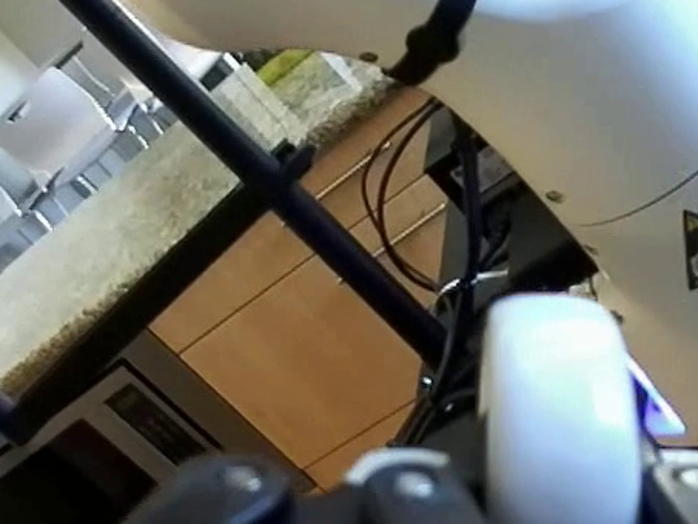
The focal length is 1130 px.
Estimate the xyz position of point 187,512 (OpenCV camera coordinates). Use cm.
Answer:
(-1.7, 2.6, 11.6)

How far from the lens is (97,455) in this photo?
198.9 cm

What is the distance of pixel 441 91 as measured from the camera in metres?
0.479

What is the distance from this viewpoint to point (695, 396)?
0.513 m

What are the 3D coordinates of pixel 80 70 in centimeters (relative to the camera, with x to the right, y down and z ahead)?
(-126.4, -90.1, 535.3)

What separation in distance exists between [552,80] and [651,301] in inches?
4.33

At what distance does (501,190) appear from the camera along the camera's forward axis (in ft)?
3.148

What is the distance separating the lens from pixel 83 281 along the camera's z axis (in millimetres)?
2109

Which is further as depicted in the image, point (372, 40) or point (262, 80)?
point (262, 80)

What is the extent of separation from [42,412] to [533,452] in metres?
0.790

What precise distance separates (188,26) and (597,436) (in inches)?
14.20

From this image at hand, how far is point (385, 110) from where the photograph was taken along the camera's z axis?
5.293 ft

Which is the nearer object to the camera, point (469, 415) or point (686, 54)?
point (686, 54)

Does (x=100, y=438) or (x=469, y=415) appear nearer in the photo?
(x=469, y=415)

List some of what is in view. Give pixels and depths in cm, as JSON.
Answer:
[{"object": "white handle", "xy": [560, 418], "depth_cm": 13.0}]

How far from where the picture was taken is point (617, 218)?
472 millimetres

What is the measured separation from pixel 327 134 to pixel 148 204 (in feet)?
2.057

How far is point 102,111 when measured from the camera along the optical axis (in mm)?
5322
